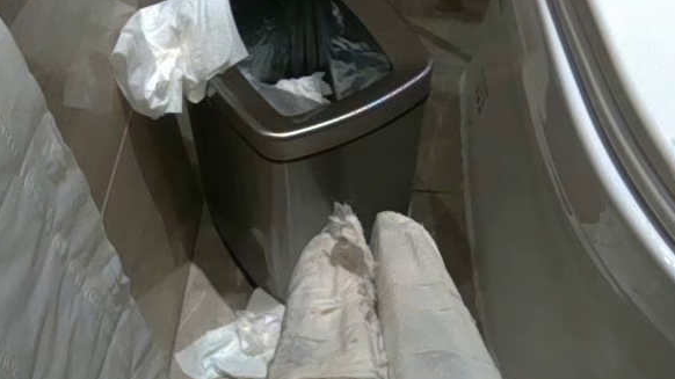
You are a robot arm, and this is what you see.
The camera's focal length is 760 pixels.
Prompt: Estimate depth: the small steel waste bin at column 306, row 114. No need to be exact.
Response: Estimated at 62 centimetres.

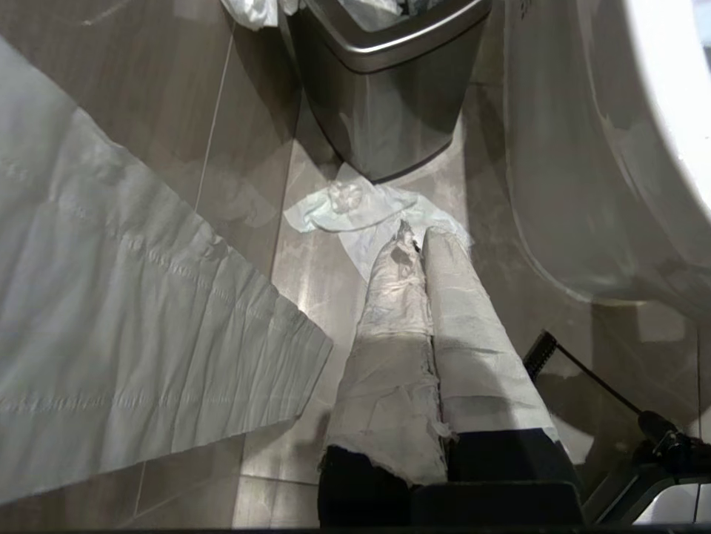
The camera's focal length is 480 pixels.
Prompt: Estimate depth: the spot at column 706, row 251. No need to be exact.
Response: Estimated at 27 centimetres.

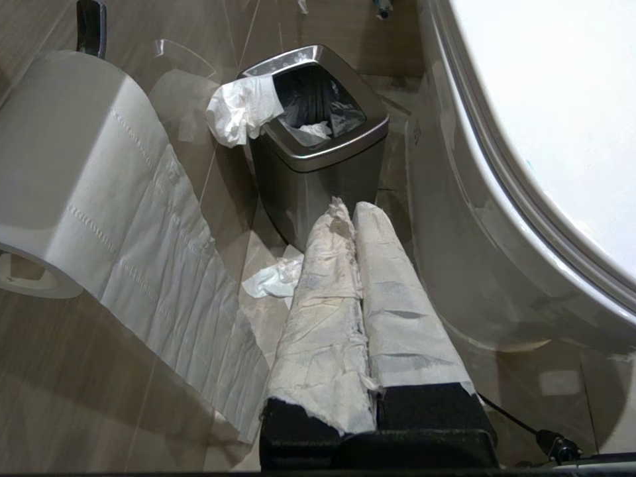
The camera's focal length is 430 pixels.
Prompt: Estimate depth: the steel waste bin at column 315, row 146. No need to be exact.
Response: Estimated at 61 centimetres.

